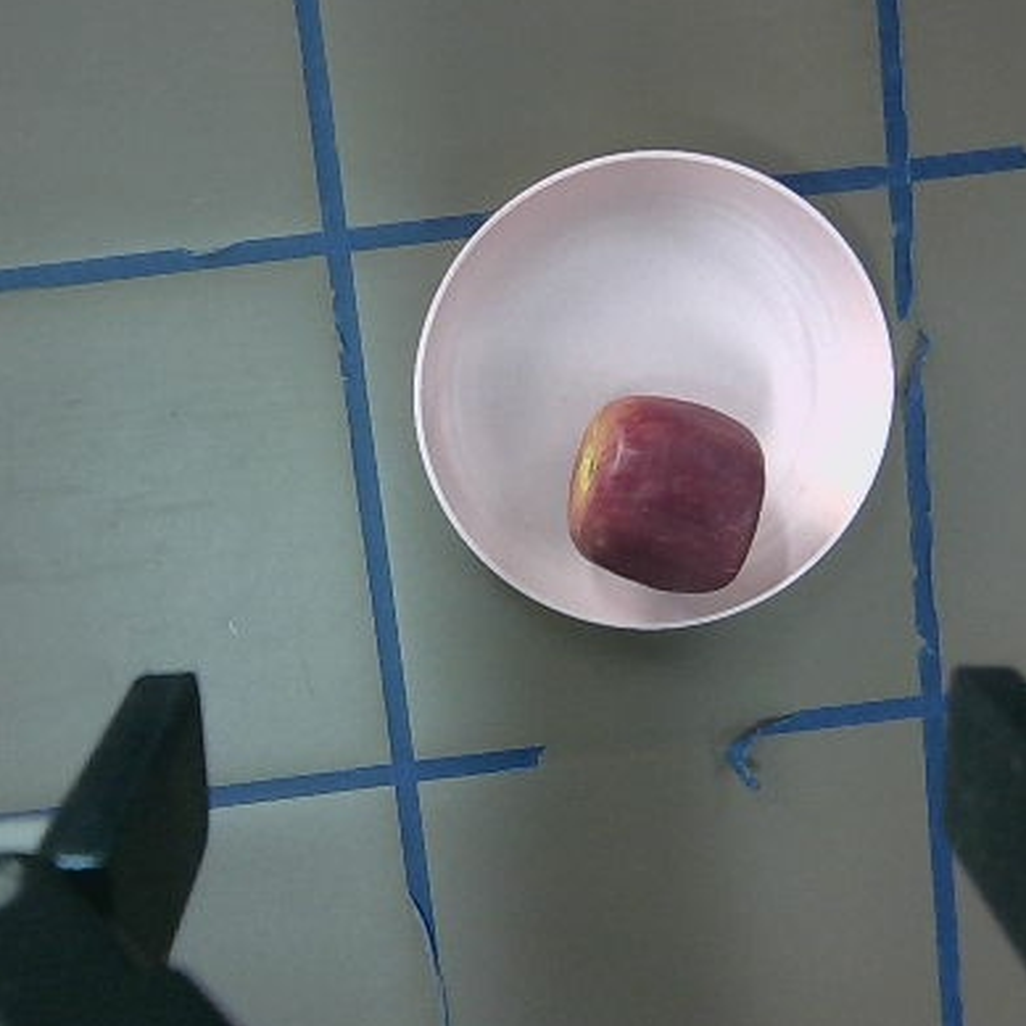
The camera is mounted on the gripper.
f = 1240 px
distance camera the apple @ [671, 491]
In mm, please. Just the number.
453

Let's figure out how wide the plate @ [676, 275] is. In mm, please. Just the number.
195

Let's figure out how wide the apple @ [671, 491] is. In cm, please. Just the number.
7.2

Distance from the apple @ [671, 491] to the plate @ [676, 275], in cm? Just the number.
10.6

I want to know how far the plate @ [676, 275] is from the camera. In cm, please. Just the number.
51.4

